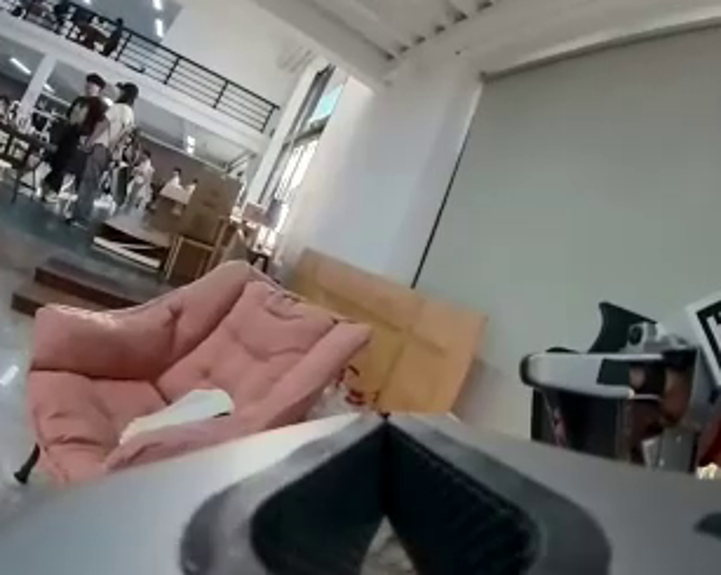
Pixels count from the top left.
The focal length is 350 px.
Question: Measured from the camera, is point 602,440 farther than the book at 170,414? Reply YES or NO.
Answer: NO

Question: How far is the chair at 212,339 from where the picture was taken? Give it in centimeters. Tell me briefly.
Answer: Maybe 108.0 centimetres.

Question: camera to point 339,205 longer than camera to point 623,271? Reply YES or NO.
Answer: YES

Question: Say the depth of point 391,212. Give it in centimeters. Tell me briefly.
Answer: Maybe 217.8 centimetres.

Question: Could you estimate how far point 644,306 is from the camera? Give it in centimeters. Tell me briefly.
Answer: Point 644,306 sits about 102.3 centimetres away.

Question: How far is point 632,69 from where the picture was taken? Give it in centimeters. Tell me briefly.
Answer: Estimated at 117.5 centimetres.

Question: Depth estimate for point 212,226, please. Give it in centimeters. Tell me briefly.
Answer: It's roughly 299.6 centimetres from the lens.

